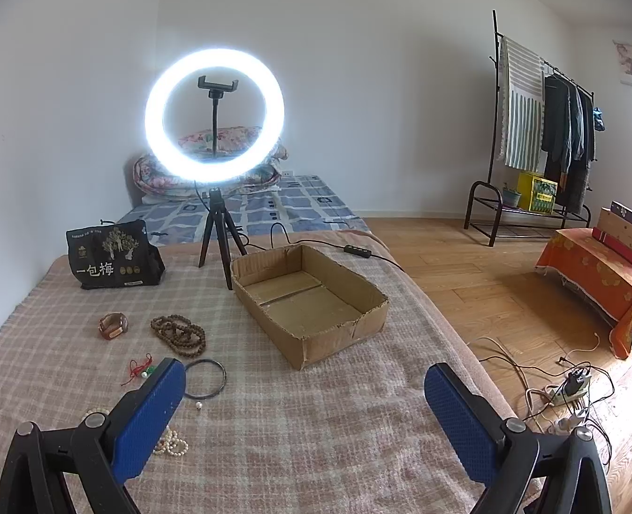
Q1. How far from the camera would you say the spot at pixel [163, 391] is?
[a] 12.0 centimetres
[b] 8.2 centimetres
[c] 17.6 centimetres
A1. [b]

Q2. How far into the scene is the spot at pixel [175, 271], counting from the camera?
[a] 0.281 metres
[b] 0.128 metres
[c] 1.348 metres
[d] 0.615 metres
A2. [d]

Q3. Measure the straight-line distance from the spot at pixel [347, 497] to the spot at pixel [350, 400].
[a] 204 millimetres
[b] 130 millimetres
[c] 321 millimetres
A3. [b]

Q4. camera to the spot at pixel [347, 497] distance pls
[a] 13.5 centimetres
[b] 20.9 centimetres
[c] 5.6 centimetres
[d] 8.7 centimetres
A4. [b]

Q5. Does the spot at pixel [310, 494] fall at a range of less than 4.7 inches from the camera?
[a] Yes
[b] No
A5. [b]

